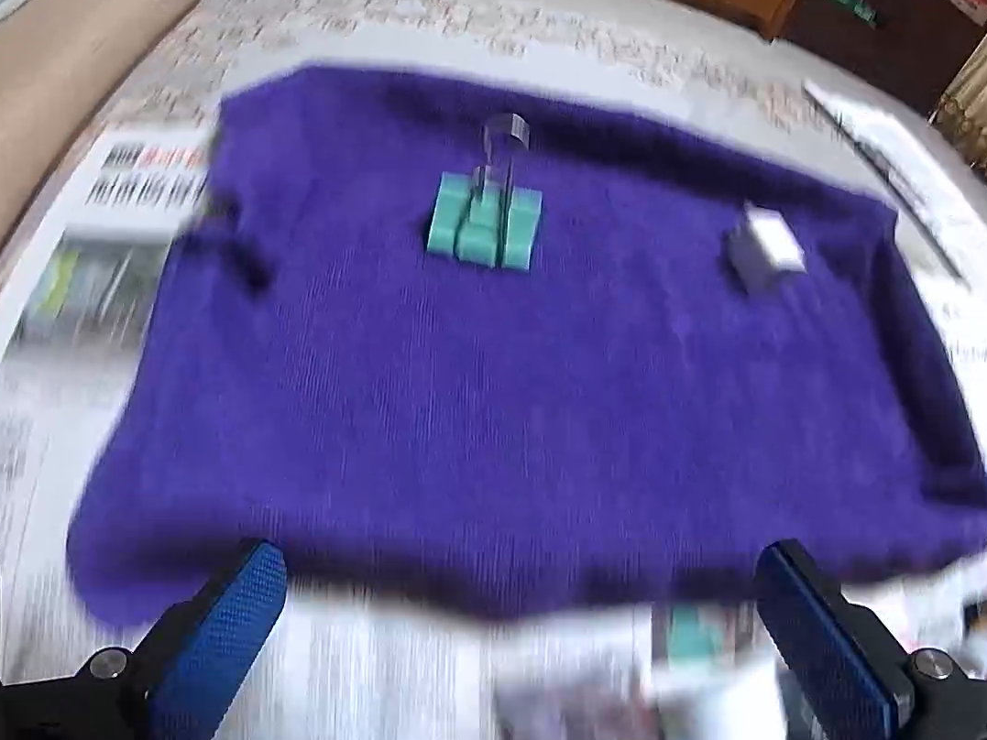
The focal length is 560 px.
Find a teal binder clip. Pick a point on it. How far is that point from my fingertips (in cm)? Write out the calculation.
Where the fingertips would meet: pixel (519, 530), depth ≈ 13.1 cm
Teal binder clip: pixel (486, 223), depth ≈ 21.3 cm
Forward = object depth - fingertip depth = 21.3 - 13.1 = 8.2 cm
Right of the fingertips ≈ -1.3 cm
Down from the fingertips ≈ -9.7 cm
Total distance = √(forward² + right² + down²) = √(8.2² + (-1.3)² + (-9.7)²) = 12.8 cm
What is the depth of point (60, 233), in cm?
18.1
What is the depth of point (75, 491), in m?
0.138
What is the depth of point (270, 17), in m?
0.300
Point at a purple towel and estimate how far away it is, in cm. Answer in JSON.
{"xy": [598, 426], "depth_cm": 19.4}
